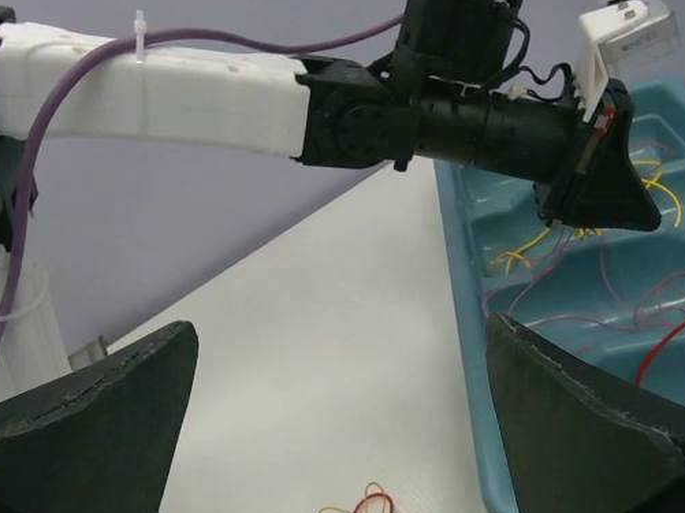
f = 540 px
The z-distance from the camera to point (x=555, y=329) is 51.7 centimetres.
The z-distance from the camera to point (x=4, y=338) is 38.0 centimetres.
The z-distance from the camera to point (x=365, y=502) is 45.5 centimetres.
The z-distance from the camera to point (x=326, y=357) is 60.1 centimetres.
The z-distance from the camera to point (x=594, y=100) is 34.4 centimetres.
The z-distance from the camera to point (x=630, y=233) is 48.8 centimetres.
